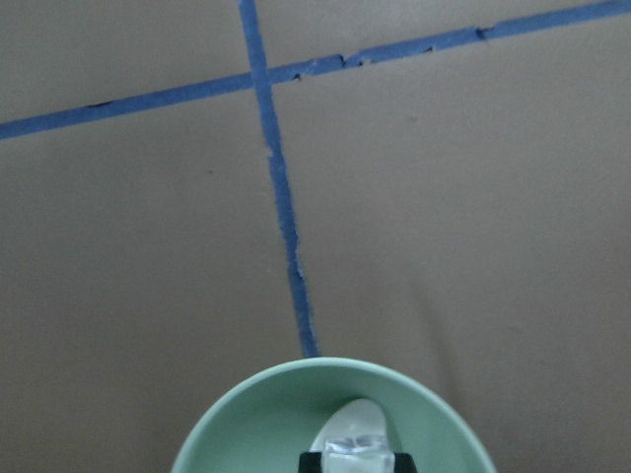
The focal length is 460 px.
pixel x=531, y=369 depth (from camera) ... 23.4 centimeters
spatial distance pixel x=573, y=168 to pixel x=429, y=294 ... 10.4 centimeters
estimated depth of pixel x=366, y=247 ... 24.7 centimeters
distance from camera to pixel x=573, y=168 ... 24.7 centimeters
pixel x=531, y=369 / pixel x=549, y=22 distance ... 19.3 centimeters
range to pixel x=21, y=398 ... 25.0 centimeters
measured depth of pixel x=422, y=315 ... 24.1 centimeters
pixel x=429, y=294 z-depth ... 24.2 centimeters
